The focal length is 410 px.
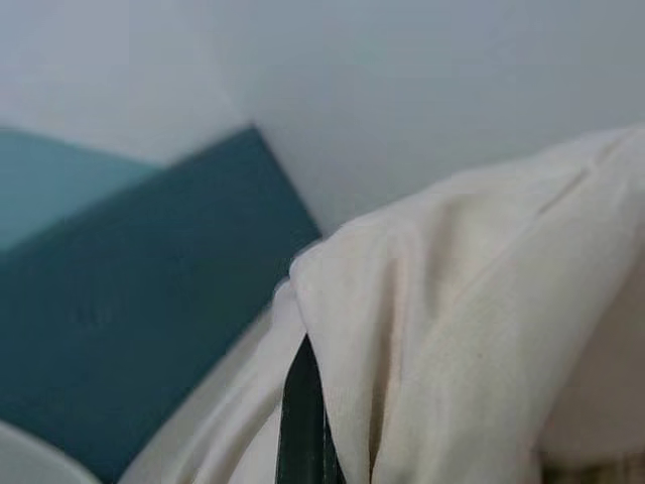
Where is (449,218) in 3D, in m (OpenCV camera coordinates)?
(0.030, -0.004, 0.094)

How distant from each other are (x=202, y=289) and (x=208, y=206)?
206mm

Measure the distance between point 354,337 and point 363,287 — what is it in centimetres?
1.1

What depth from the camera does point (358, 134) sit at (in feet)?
2.987

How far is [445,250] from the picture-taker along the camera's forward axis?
8.3cm

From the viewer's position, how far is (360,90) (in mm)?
852

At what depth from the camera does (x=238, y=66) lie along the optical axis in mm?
1000

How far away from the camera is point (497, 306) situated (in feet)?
0.233

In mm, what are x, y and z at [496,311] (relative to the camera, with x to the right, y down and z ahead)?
(31, 13, 71)

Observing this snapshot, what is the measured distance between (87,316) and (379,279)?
0.911m

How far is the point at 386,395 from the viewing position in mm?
66

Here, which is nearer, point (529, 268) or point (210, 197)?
point (529, 268)

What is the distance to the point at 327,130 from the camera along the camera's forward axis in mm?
954

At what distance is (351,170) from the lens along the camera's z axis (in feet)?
3.213

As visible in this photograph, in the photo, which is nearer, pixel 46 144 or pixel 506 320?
pixel 506 320

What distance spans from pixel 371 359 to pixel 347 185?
959 millimetres

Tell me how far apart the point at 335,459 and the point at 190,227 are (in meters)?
0.964

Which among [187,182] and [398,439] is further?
[187,182]

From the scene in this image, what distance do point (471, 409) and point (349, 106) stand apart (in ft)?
2.881

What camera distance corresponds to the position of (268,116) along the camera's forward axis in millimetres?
1042

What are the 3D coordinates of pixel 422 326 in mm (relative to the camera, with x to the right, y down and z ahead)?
(17, 15, 69)
